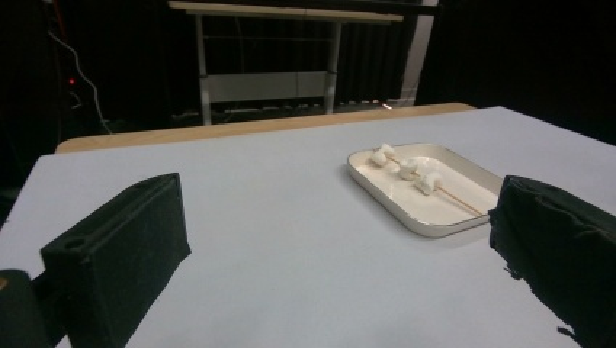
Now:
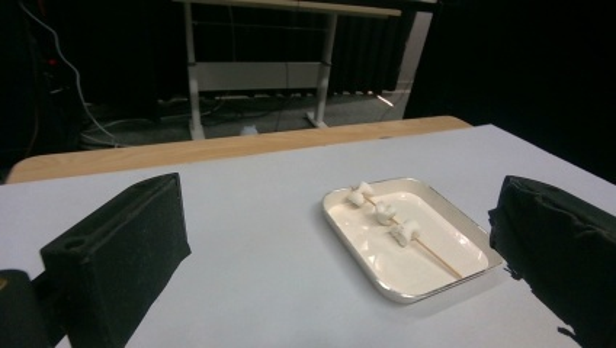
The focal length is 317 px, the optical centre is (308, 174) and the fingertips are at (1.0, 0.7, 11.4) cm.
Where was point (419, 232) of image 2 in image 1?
[441, 182]
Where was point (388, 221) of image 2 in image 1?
[411, 175]
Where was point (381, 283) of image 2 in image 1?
[411, 217]
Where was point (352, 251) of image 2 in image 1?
[381, 200]
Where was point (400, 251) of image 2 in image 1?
[425, 199]
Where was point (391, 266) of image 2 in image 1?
[418, 209]
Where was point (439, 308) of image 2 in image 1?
[466, 241]
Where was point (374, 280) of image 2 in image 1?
[404, 218]
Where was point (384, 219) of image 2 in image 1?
[406, 174]
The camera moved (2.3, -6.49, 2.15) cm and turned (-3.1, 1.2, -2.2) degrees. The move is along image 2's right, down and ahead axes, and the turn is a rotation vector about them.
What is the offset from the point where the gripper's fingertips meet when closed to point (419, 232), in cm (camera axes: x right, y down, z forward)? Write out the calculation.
Match in image 1: (441, 182)
Lens distortion: small
With the camera's turn undone = (441, 182) rotated by (3.1, -1.2, 2.2) degrees = (433, 170)
Parallax in y = 170 − 232 = -62 px
Pixels from centre = 170 − 174 = -4 px
Depth = (focal length × move down − pixels from centre × move ahead) / parallax = (317 × (-6.49) − (-4) × 2.15) / (-62) = (-2057.33 − (-8.6)) / (-62) = -2048.73 / (-62) = 33.0 cm
Right of the camera = (x − centre x) × depth / focal length = (419 − 308) × 33.0 / 317 = 11.6 cm
Down from the camera = (y − centre y) × depth / focal length = (232 − 174) × 33.0 / 317 = 6.0 cm
Offset = (right, down, depth) − fingertips = (11.6, 6.0, 33.0) − (1.0, 0.7, 11.4) = (10.6, 5.3, 21.6) cm
Between the fingers? no
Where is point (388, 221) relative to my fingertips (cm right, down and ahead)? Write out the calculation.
Match in image 1: (411, 175)
Lens distortion: small
With the camera's turn undone = (411, 175) rotated by (3.1, -1.2, 2.2) degrees = (404, 162)
Parallax in y = 162 − 221 = -59 px
Pixels from centre = 162 − 174 = -12 px
Depth = (focal length × move down − pixels from centre × move ahead) / parallax = (317 × (-6.49) − (-12) × 2.15) / (-59) = (-2057.33 − (-25.8)) / (-59) = -2031.53 / (-59) = 34.4 cm
Right of the camera = (x − centre x) × depth / focal length = (388 − 308) × 34.4 / 317 = 8.7 cm
Down from the camera = (y − centre y) × depth / focal length = (221 − 174) × 34.4 / 317 = 5.1 cm
Offset = (right, down, depth) − fingertips = (8.7, 5.1, 34.4) − (1.0, 0.7, 11.4) = (7.7, 4.4, 23.0) cm
Between the fingers? no
